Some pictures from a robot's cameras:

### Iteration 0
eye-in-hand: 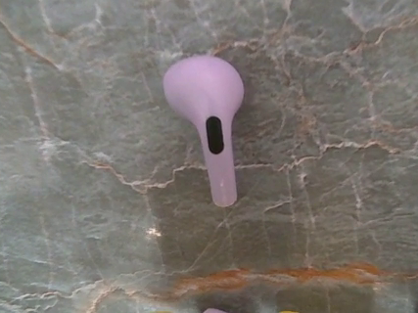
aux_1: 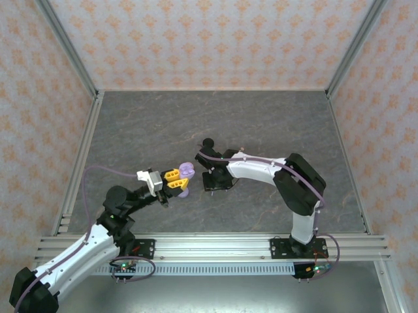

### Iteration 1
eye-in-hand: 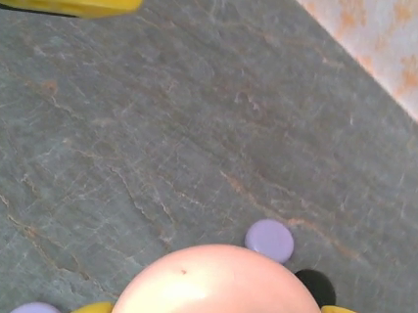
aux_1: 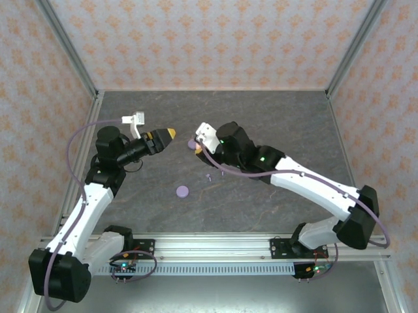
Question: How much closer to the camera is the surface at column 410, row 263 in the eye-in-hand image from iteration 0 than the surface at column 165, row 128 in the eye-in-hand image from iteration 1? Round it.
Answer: 0.36m

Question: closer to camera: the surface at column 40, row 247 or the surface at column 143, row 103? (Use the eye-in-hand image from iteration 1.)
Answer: The surface at column 40, row 247

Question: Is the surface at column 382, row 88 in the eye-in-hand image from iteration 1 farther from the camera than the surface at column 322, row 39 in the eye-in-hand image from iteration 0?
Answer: Yes

